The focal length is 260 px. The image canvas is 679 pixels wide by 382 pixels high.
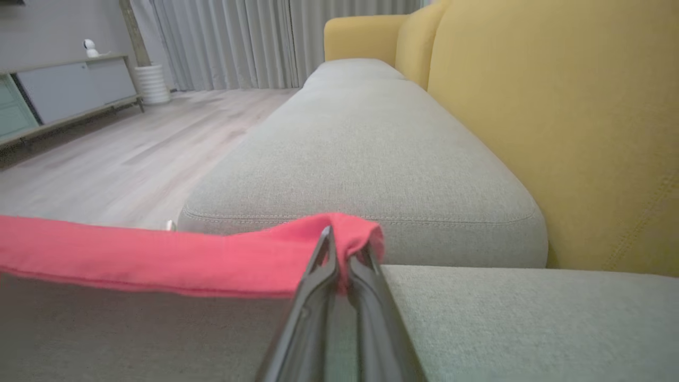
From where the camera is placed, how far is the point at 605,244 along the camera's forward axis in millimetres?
316

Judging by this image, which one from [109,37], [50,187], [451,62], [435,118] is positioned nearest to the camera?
[435,118]

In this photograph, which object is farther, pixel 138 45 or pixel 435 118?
pixel 138 45

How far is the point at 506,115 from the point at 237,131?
166.1cm

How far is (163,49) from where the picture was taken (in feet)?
10.038

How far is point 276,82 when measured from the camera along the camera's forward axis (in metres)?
3.176

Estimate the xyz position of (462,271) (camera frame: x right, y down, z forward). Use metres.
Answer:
(0.109, 0.053, 0.233)

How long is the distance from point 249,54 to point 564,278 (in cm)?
364.7

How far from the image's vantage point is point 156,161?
4.562ft

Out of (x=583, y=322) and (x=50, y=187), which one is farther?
(x=50, y=187)

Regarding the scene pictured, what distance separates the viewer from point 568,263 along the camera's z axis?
0.362m

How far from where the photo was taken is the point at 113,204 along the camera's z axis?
3.378ft

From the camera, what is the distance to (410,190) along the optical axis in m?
0.358

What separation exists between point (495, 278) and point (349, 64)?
1816mm

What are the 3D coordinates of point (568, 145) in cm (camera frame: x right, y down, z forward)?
(32.5, -9.5, 36.1)

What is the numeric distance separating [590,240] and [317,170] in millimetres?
384

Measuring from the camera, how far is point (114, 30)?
2375 millimetres
